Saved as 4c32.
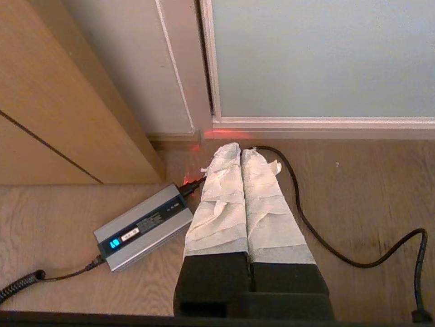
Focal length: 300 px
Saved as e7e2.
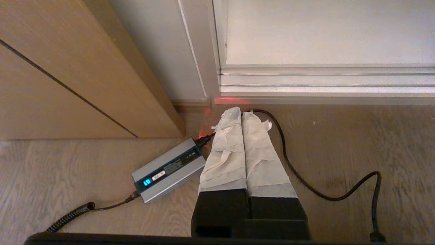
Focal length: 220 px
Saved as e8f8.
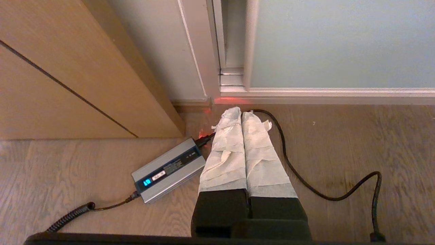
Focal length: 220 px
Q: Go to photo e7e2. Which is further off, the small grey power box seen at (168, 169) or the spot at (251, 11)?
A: spot at (251, 11)
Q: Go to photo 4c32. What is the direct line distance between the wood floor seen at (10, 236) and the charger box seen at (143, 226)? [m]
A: 0.369
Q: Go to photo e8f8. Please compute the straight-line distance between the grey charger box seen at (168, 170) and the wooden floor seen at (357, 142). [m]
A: 0.610
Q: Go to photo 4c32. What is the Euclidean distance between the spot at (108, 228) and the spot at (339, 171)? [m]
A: 0.578
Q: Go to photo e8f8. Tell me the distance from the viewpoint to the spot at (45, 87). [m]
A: 0.442
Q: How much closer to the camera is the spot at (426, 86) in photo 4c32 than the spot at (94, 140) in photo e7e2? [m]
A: 0.186
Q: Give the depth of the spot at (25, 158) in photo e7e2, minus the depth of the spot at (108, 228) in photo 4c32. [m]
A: 0.117
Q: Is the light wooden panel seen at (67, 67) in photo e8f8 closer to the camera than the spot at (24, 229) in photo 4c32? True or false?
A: true
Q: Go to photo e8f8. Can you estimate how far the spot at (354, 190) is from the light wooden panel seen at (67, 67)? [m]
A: 0.786
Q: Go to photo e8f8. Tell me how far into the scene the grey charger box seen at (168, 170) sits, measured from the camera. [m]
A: 0.672
